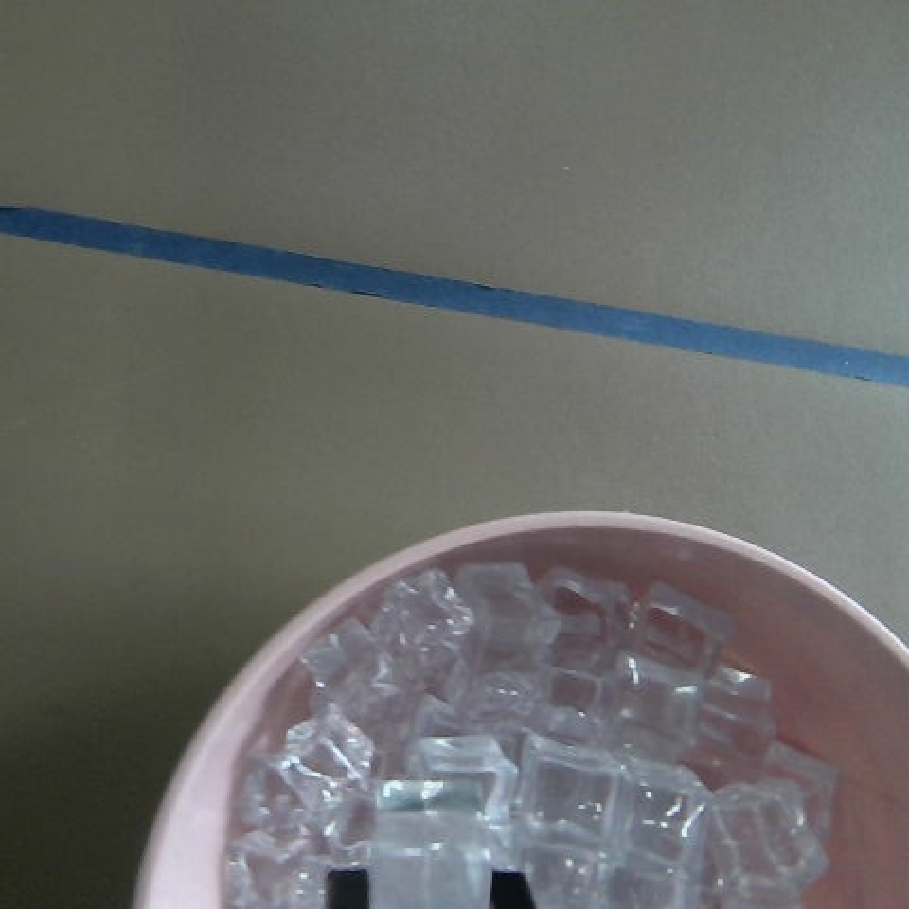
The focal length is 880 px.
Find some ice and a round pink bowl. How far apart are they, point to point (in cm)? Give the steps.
Ice: at (678, 633), depth ≈ 24.1 cm
Round pink bowl: at (860, 701), depth ≈ 22.0 cm
Difference across the image ≈ 4.1 cm
Depth difference = 24.1 − 22.0 = 2.1 cm
Total distance = √(difference across the image² + depth difference²) = √(4.1² + 2.1²) = 4.6 cm
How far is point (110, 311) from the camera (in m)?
0.294
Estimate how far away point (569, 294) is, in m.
0.299
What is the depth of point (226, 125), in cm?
29.8
